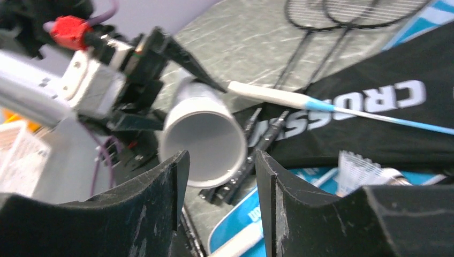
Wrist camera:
(1) If I rotate the picture 270 degrees clockwise, is the gripper above or below the shuttlecock near column 361, row 172?
Solution: Below.
(2) Which sideways direction, right or left, would bring the gripper nearer to the shuttlecock near column 361, row 172 as the camera sees it?
Solution: Right.
